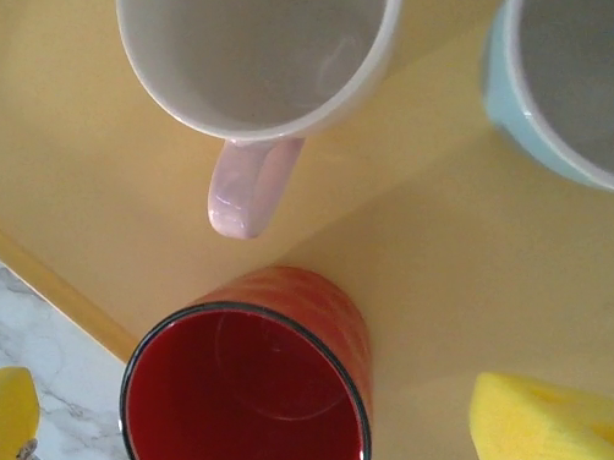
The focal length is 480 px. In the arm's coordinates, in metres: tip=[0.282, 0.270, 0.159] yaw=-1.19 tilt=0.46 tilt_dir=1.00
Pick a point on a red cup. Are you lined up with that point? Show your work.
Red cup: pixel (251, 401)
Spot straight below the gripper: (314, 303)
Gap right in the picture ≈ -0.042 m
Gap up in the picture ≈ -0.069 m
Picture right, in the arm's axes = (cos(yaw), sin(yaw)) = (cos(-1.19), sin(-1.19)) = (0.372, -0.928)
Picture up, in the arm's axes = (-sin(yaw), cos(yaw)) = (0.928, 0.372)
Move = gap right × picture right + gap up × picture up = -0.042 × (0.372, -0.928) + (-0.069) × (0.928, 0.372) = (-0.080, 0.013) m
Goal = tip + move = (0.282, 0.270) + (-0.080, 0.013) = (0.202, 0.283) m
Length of the move = √((-0.080)² + 0.013²) = 0.081 m
Lined up (within 0.02 m)? 0.081 ≥ 0.02, so no
